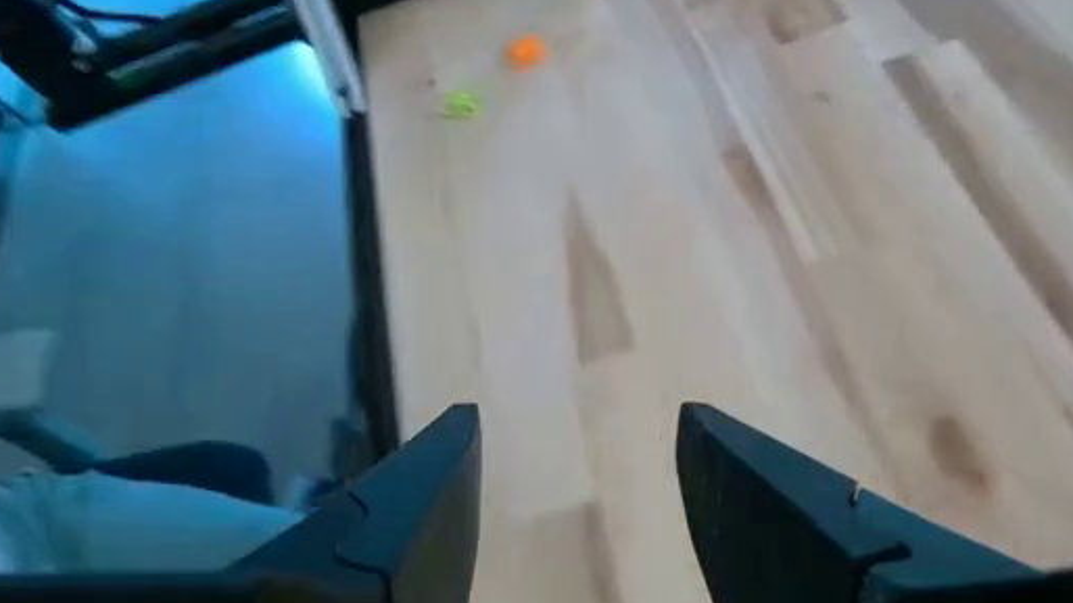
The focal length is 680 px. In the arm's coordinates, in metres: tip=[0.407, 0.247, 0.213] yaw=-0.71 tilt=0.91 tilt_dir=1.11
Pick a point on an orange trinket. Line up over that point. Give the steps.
Orange trinket: at (522, 51)
Going straight down, the gripper lands at: (706, 598)
Error right in the image: about -0.081 m
Error up in the image: about 0.361 m
Image right, in the arm's axes = (cos(yaw), sin(yaw)) = (cos(-0.71), sin(-0.71)) = (0.758, -0.652)
Image up, in the arm's axes = (-sin(yaw), cos(yaw)) = (0.652, 0.758)
Move = error right * image right + error up * image up = -0.081 * (0.758, -0.652) + 0.361 * (0.652, 0.758) = (0.174, 0.326) m
Goal = tip + move = (0.407, 0.247) + (0.174, 0.326) = (0.581, 0.573) m
Length of the move = sqrt(0.174^2 + 0.326^2) = 0.370 m
Lined up before the move (within 0.02 m)? 0.370 >= 0.02, so no
